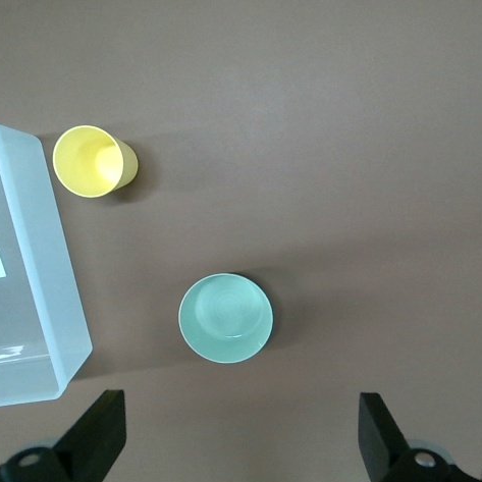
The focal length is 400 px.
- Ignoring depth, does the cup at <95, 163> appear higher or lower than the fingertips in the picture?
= higher
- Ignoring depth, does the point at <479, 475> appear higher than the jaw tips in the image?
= no
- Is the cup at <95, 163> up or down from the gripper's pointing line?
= up
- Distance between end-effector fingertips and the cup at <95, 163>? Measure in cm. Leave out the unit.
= 43.1
